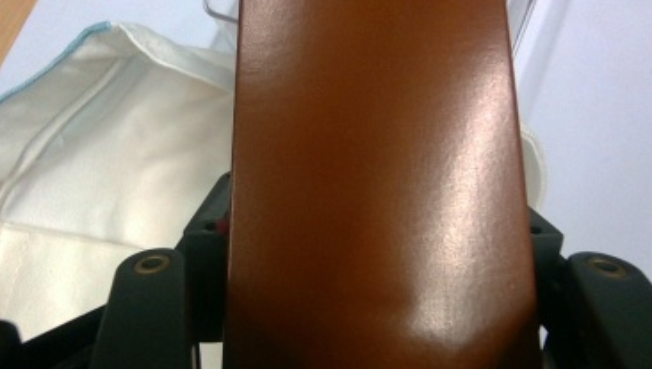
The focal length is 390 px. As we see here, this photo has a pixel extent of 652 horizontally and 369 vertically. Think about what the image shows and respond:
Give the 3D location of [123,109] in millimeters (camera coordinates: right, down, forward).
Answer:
(-115, -43, 217)

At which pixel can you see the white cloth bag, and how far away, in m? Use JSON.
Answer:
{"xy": [73, 200], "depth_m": 0.216}

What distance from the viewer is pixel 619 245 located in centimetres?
23.5

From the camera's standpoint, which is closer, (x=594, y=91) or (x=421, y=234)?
(x=421, y=234)

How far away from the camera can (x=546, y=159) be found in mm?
248

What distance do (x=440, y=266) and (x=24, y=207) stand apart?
0.734 feet

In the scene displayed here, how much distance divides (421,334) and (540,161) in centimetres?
10.3

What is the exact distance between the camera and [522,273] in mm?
72

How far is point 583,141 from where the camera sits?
9.76 inches

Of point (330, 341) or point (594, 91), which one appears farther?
point (594, 91)

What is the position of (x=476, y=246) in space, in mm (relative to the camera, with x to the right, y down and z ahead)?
(28, 12, 72)

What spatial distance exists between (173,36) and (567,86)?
0.279 m

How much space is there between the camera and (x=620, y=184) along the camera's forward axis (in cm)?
24.1

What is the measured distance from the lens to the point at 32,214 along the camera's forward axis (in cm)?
20.5

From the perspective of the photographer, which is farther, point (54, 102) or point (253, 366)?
point (54, 102)

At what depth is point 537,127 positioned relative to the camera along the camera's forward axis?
0.252 meters

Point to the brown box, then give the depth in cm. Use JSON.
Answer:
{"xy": [376, 184], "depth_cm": 7.4}

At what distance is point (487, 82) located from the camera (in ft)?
0.256
